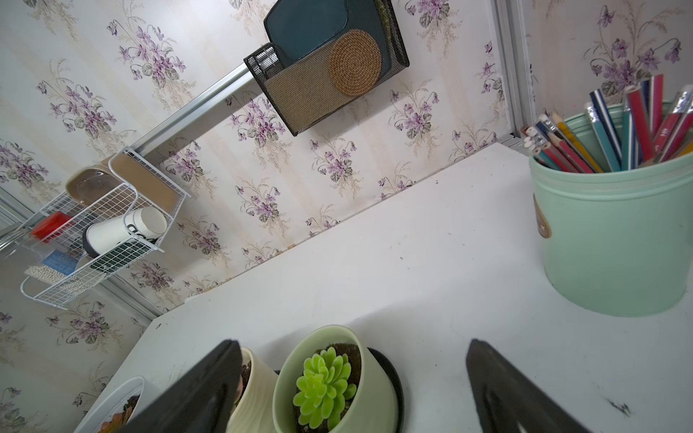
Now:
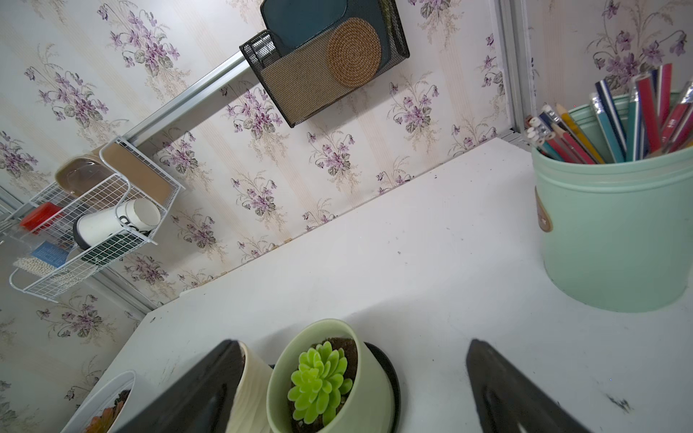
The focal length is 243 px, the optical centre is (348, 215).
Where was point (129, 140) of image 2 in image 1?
[136, 150]
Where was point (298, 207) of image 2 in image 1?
[301, 213]
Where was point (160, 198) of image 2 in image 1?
[167, 206]
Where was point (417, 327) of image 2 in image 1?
[420, 332]
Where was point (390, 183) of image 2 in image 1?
[392, 188]
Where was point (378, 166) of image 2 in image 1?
[380, 172]
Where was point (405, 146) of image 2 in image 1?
[406, 152]
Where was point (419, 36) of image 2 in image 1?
[418, 45]
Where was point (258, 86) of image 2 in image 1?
[261, 95]
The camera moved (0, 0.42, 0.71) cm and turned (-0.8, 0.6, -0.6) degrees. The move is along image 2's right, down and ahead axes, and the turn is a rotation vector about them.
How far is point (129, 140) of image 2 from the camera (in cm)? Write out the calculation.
Match in image 1: (136, 150)
Lens distortion: small
Corrected for the turn = (136, 150) rotated by (0.8, -0.6, 0.6) degrees = (131, 143)
Disparity in y = 143 − 140 = 3 px, too small to triangulate
Depth ≈ 54.0 cm
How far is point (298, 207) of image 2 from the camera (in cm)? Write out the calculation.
Match in image 1: (301, 213)
Lens distortion: small
Corrected for the turn = (301, 213) rotated by (0.8, -0.6, 0.6) degrees = (298, 209)
Disparity in y = 209 − 207 = 2 px, too small to triangulate
Depth ≈ 68.0 cm
